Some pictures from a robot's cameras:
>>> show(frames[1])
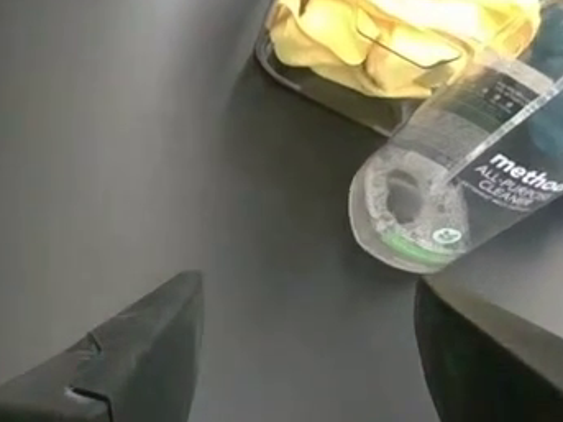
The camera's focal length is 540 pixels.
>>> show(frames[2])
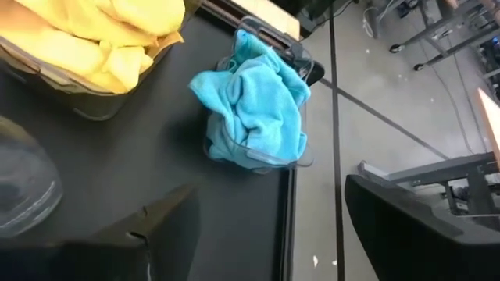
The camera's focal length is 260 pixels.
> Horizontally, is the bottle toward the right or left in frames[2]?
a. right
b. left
b
